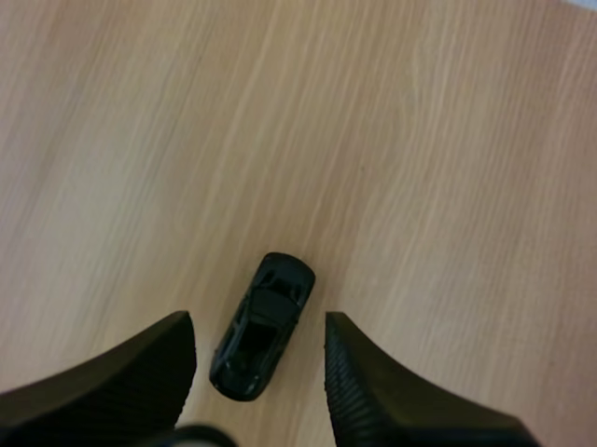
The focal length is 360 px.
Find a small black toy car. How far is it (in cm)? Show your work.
Position in the image: (249, 351)
Edges: (227, 396), (296, 258)
Apparent size = √((296 − 227)² + (396 − 258)²) = 154 px
Real size ≈ 7.0 cm
Depth = focal length × real size / apparent size = 360 × 7.0 / 154 = 16.4 cm
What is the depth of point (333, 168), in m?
0.19
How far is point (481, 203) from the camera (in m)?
0.19
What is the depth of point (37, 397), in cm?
6.9
